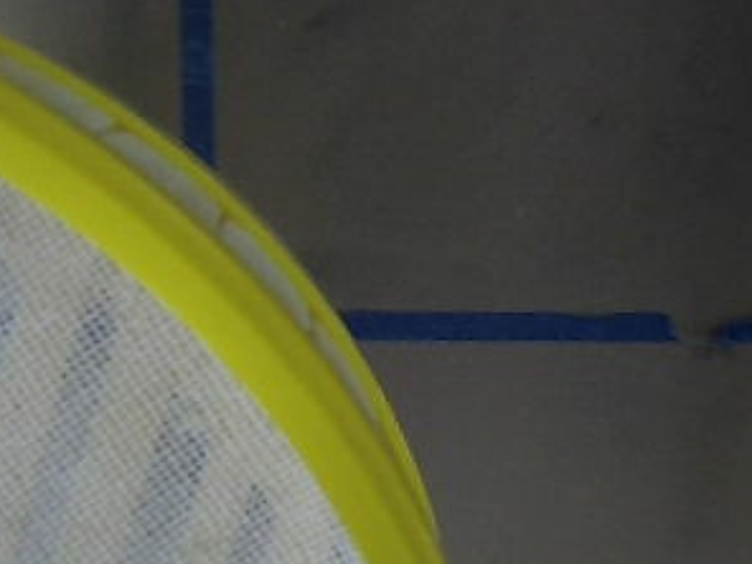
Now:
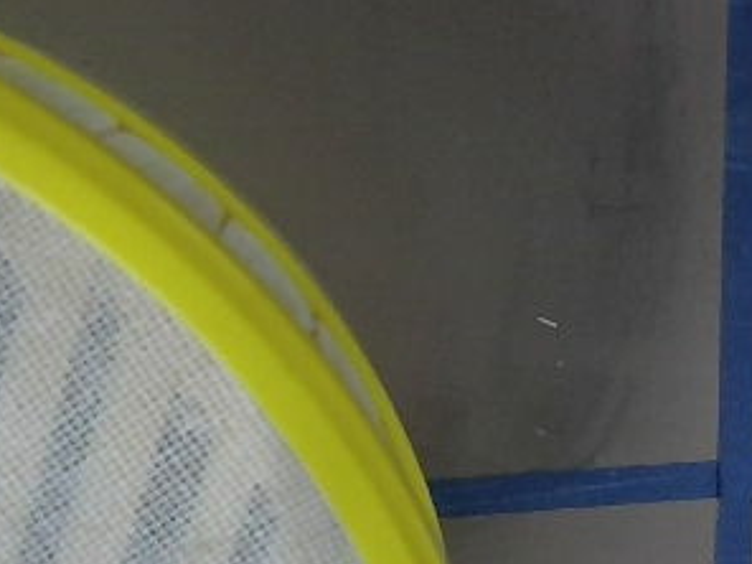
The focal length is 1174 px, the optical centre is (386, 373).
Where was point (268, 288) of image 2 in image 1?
moved
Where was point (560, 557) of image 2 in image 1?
hidden
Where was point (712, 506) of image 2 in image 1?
hidden
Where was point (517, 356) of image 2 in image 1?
hidden
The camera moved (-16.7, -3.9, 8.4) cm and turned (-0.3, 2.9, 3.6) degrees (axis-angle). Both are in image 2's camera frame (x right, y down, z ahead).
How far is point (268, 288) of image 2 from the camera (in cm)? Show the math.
In image 1: it moved, so can't triangulate
Depth ~ 12.9 cm
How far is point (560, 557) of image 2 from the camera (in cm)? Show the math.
In image 1: hidden, so can't triangulate
Depth ~ 29.5 cm
